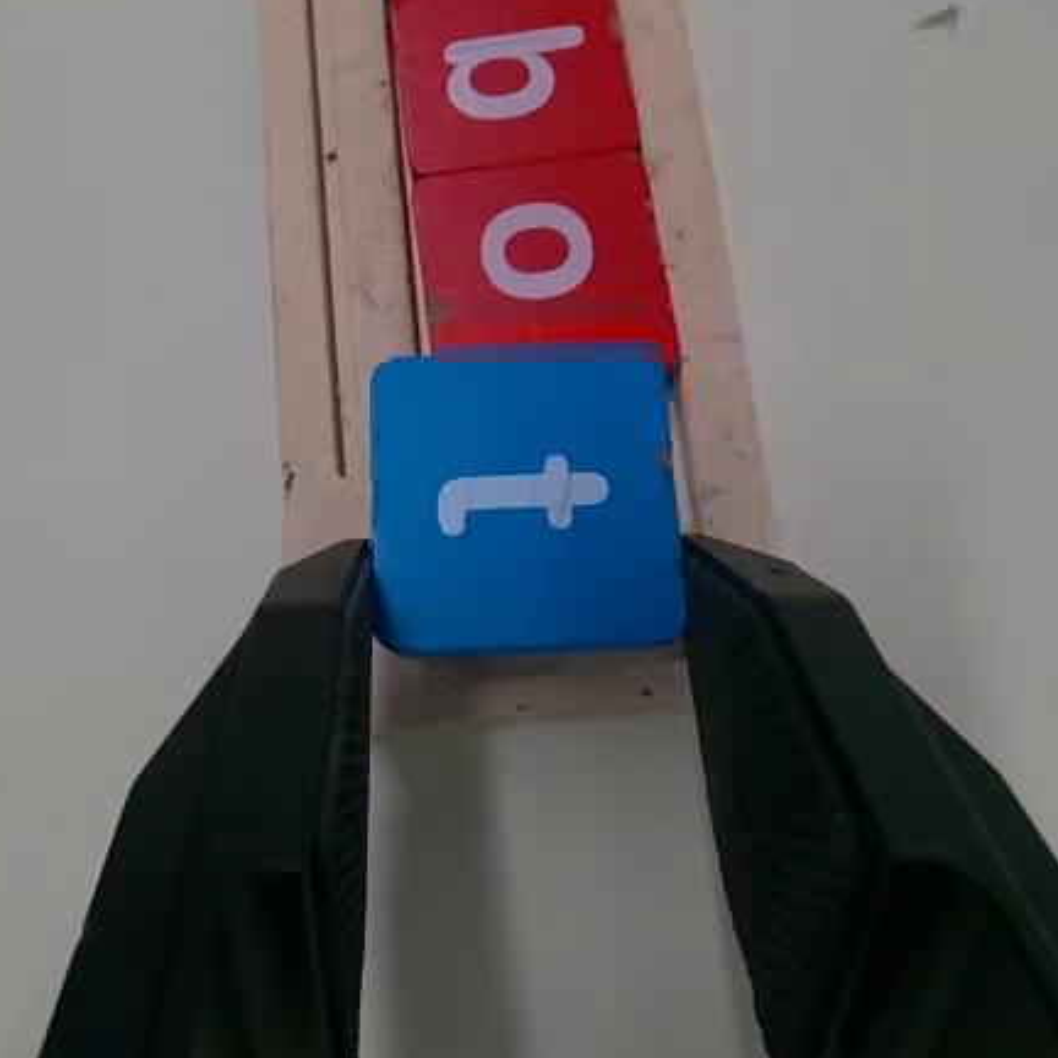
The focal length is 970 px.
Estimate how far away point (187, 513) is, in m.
0.134
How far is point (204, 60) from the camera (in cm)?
14.8
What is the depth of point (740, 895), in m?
0.080
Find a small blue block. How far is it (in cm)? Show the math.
Pixel: (522, 473)
Opposite edges: (375, 505), (674, 505)
Apparent span = 674 − 375 = 299 px
Actual span ≈ 3.0 cm
Distance = focal length × actual span / apparent span = 970 × 3.0 / 299 = 9.7 cm
